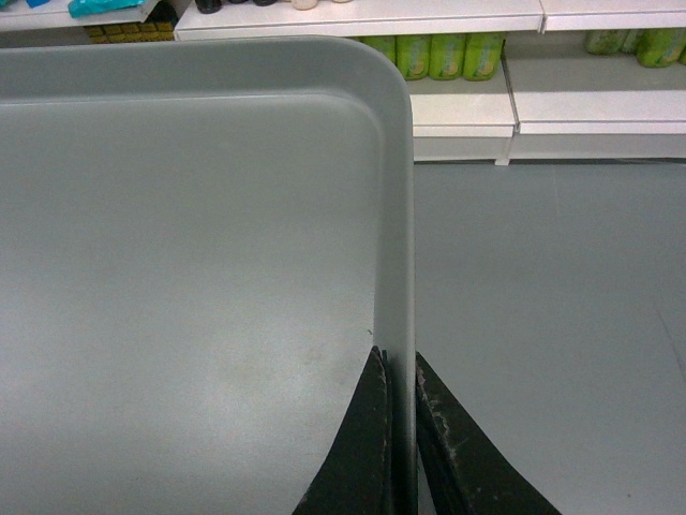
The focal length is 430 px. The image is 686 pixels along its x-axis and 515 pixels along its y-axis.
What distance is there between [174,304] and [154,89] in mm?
82

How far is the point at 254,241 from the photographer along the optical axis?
121mm

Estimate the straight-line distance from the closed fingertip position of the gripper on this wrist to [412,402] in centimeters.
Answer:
2.0

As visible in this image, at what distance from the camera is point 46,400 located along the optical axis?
4.17 inches

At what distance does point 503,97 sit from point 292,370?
4.285 feet

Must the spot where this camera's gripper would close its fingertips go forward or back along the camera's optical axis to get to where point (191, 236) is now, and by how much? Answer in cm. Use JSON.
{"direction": "forward", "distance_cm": 2.4}

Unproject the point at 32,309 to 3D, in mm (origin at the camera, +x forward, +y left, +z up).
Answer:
(117, 87, -12)

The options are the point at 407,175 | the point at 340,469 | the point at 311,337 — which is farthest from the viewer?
the point at 407,175

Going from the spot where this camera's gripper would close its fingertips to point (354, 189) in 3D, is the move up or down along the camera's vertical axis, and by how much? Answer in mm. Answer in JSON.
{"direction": "up", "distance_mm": 45}

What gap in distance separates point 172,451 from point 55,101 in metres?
0.136

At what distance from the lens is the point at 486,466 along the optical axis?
6.5cm

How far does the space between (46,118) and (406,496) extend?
0.559ft

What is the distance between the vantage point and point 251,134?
14.0 cm

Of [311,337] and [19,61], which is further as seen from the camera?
[19,61]

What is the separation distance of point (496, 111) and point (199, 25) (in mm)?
810

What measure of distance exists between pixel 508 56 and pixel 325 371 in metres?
1.484

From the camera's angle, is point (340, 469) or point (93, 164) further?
point (93, 164)

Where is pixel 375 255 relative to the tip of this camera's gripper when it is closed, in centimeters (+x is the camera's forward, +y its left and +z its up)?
(1.6, 0.2, 2.6)

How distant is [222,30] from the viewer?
105.0 cm

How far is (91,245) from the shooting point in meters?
0.128

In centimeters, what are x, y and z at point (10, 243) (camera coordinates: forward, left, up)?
(12.5, 10.0, 0.7)

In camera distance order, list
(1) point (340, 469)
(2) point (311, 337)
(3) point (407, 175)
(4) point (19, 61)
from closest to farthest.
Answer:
(1) point (340, 469) < (2) point (311, 337) < (3) point (407, 175) < (4) point (19, 61)

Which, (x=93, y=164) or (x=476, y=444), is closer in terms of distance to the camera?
(x=476, y=444)

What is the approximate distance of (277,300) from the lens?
0.112 m

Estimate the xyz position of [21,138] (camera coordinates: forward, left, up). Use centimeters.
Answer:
(15.0, 11.5, 4.5)

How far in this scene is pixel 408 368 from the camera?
8.7 centimetres

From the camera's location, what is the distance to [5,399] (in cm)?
10.2
